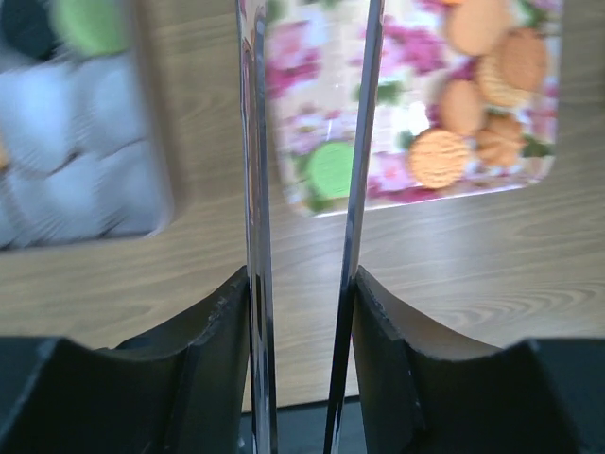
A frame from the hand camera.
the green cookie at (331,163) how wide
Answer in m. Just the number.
0.034
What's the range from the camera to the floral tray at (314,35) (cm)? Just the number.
27.6
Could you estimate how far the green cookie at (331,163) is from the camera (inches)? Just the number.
11.7
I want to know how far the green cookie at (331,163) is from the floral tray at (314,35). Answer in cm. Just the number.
9.6
